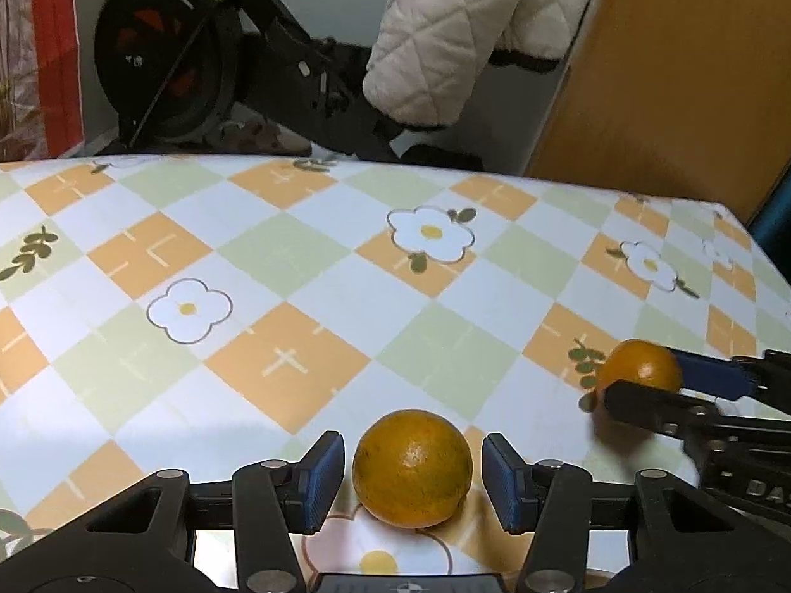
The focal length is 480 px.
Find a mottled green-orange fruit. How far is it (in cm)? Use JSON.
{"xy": [412, 467], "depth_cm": 15.4}
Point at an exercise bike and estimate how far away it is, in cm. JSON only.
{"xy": [176, 59], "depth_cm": 83.4}
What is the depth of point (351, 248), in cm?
27.4
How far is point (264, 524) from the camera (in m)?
0.077
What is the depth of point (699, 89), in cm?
42.8
